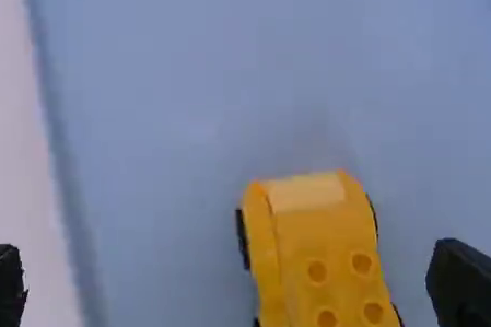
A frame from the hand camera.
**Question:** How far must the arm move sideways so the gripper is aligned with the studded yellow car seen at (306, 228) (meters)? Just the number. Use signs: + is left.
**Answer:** -0.028

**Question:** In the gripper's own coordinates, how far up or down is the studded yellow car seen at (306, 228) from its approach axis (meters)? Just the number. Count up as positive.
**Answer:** -0.032

